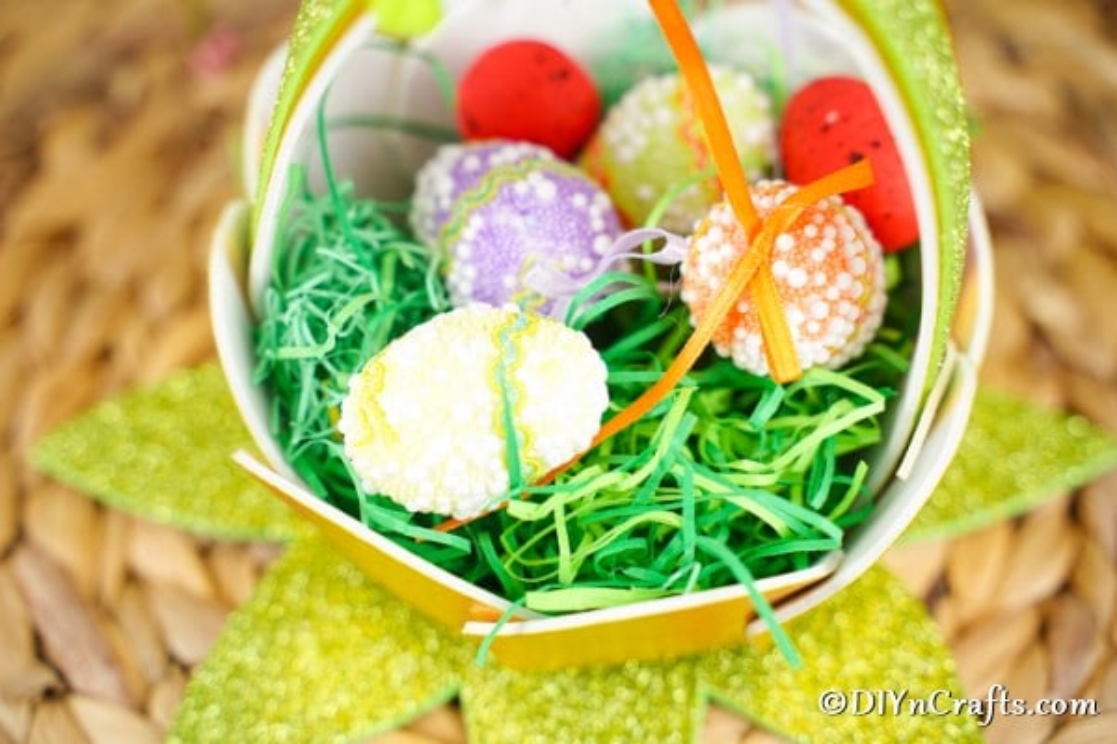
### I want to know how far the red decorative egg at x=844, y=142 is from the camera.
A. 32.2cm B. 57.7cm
A

